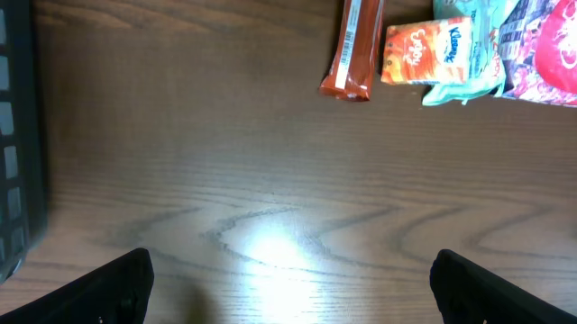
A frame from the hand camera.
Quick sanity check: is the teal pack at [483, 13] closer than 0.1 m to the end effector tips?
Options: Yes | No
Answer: No
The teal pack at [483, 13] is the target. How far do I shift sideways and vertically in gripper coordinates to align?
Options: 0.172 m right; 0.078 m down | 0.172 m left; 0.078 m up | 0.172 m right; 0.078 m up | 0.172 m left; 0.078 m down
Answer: 0.172 m right; 0.078 m up
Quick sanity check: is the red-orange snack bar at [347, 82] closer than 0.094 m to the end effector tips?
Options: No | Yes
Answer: No
